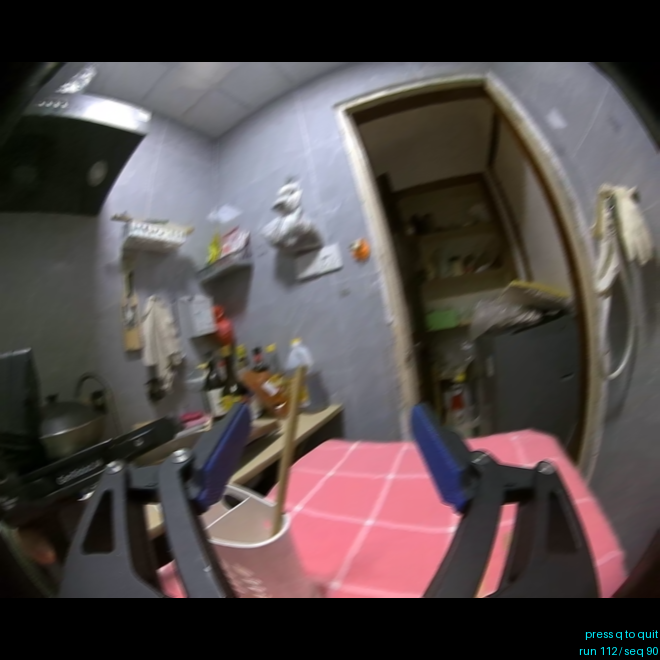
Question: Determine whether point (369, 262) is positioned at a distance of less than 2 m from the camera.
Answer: Yes.

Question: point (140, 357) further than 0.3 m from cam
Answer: Yes.

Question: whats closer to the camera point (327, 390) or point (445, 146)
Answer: Point (327, 390).

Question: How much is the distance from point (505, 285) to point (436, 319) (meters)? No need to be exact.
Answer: 0.7 m.

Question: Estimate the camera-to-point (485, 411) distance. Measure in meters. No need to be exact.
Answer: 1.2 m.

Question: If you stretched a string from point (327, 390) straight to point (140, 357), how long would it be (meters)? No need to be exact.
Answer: 0.7 m.

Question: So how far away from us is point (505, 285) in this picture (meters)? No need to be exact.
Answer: 1.6 m.

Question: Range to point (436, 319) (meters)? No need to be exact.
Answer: 1.8 m.

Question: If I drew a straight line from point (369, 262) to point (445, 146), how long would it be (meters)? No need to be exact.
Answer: 1.6 m.

